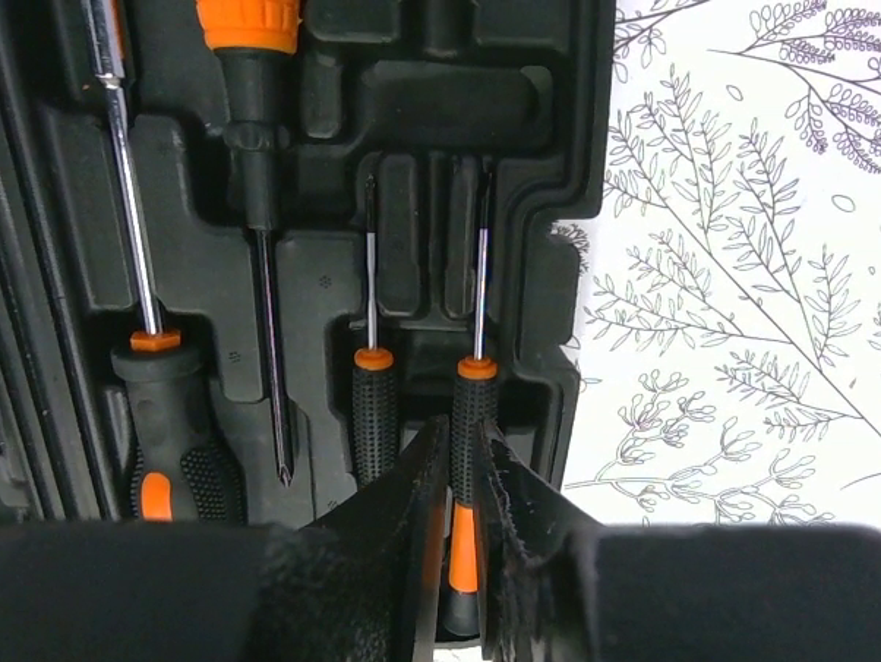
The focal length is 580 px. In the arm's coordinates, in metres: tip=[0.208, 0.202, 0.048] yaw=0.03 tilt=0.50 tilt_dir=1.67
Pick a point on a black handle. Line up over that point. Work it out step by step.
Black handle: pixel (376, 432)
Going straight down, the gripper lands at: (461, 403)
Error right in the image: about -0.026 m
Error up in the image: about -0.011 m
Image right, in the arm's axes = (cos(yaw), sin(yaw)) = (cos(0.03), sin(0.03)) = (1.000, 0.030)
Image up, in the arm's axes = (-sin(yaw), cos(yaw)) = (-0.030, 1.000)
Move = error right * image right + error up * image up = -0.026 * (1.000, 0.030) + (-0.011) * (-0.030, 1.000) = (-0.026, -0.012) m
New position = tip + move = (0.208, 0.202) + (-0.026, -0.012) = (0.182, 0.190) m
Length of the move = sqrt((-0.026)^2 + (-0.012)^2) = 0.029 m
Already lined up (within 0.02 m)? 0.029 >= 0.02, so no
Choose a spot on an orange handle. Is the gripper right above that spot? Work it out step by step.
Orange handle: pixel (233, 22)
Going straight down, the gripper lands at: (461, 403)
Error right in the image: about -0.051 m
Error up in the image: about 0.096 m
Image right, in the arm's axes = (cos(yaw), sin(yaw)) = (cos(0.03), sin(0.03)) = (1.000, 0.030)
Image up, in the arm's axes = (-sin(yaw), cos(yaw)) = (-0.030, 1.000)
Move = error right * image right + error up * image up = -0.051 * (1.000, 0.030) + 0.096 * (-0.030, 1.000) = (-0.054, 0.094) m
New position = tip + move = (0.208, 0.202) + (-0.054, 0.094) = (0.154, 0.296) m
Length of the move = sqrt((-0.054)^2 + 0.094^2) = 0.108 m
Lined up (within 0.02 m)? 0.108 >= 0.02, so no
